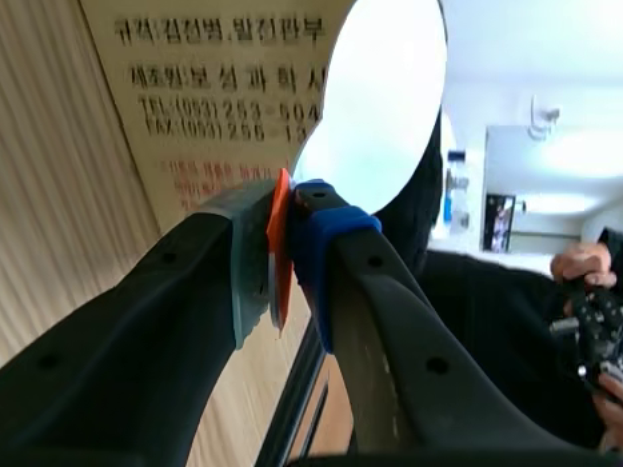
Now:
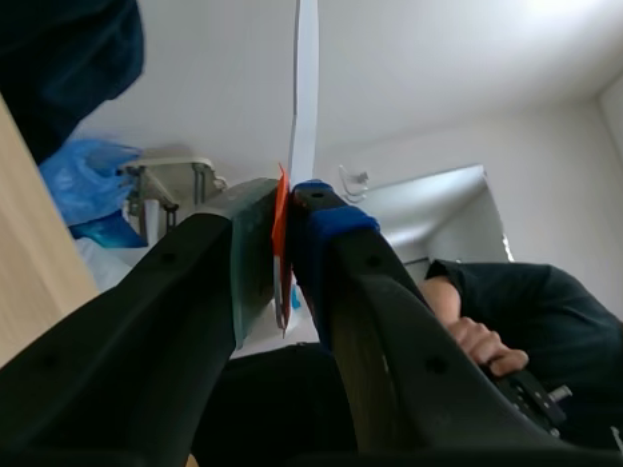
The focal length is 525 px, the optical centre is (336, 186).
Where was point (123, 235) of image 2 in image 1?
hidden
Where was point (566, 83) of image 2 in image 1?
out of view
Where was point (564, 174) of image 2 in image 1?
out of view
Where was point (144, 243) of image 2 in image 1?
hidden
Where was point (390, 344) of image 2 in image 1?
on the gripper
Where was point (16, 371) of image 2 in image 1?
on the gripper
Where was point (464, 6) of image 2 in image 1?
out of view
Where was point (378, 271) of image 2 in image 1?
on the gripper
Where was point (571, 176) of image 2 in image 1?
out of view
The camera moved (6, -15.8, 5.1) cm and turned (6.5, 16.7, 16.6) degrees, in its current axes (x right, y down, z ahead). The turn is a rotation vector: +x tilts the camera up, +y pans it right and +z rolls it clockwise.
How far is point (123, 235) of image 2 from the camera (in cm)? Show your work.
Same point in image 1: hidden, so can't triangulate
Depth ≈ 223.5 cm
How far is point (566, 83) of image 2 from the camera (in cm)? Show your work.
Same point in image 1: out of view, so can't triangulate
Depth ≈ 230.2 cm
